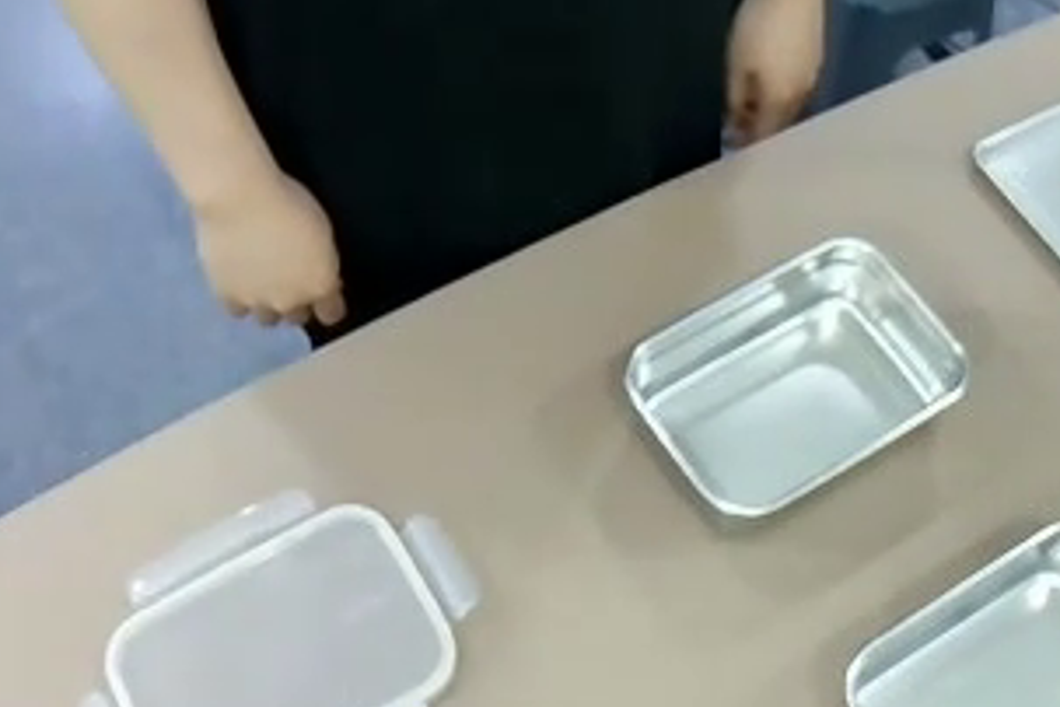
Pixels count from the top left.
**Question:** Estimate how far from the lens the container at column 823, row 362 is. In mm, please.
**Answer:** ~792 mm

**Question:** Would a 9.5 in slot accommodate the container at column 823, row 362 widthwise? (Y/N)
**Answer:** Y

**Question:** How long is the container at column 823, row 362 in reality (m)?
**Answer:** ~0.178 m

